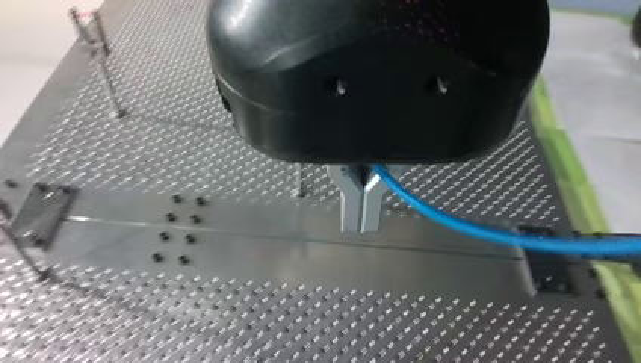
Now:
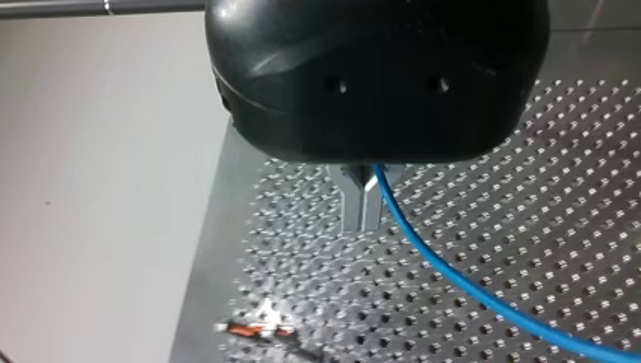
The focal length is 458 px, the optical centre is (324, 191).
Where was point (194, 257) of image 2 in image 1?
out of view
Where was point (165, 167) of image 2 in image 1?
out of view
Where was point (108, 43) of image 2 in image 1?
out of view
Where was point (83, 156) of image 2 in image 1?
out of view
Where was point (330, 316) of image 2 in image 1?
out of view
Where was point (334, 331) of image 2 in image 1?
out of view
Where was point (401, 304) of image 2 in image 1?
out of view
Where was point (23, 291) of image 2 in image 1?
out of view
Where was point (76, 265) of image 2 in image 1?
out of view
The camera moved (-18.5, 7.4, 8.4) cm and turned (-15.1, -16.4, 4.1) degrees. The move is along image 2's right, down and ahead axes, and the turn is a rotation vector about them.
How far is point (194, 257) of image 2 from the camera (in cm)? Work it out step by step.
Same point in image 1: out of view, so can't triangulate
Estimated depth ~ 45.9 cm
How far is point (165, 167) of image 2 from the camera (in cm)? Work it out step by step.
Same point in image 1: out of view, so can't triangulate
Estimated depth ~ 53.3 cm
